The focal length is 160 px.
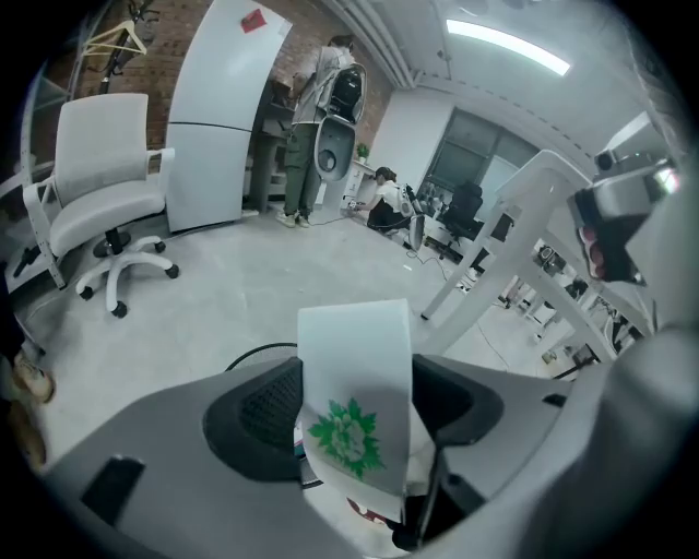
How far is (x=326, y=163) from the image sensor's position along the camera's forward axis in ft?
3.353

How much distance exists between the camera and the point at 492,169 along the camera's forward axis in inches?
80.19

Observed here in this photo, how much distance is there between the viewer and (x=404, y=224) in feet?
6.512

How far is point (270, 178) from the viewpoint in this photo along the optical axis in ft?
4.087

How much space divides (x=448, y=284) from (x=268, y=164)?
63.60 inches

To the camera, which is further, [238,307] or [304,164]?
[304,164]

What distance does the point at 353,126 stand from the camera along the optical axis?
92.8 centimetres

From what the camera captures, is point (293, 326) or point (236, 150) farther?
point (236, 150)

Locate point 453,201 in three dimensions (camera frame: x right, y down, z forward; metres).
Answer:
(1.453, -1.092, 2.063)

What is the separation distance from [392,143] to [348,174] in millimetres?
1469

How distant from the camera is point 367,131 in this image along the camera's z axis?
2.270 metres

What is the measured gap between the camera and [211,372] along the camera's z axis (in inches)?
14.21

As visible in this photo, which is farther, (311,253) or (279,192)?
(279,192)

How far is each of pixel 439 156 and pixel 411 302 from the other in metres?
2.926

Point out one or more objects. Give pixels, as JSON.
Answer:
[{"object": "green-printed white paper", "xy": [355, 382]}]

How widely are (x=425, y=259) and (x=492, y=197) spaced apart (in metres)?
1.977

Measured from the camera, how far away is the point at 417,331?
821 millimetres

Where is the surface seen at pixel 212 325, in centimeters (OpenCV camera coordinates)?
(-49.9, 17.4, 47.3)
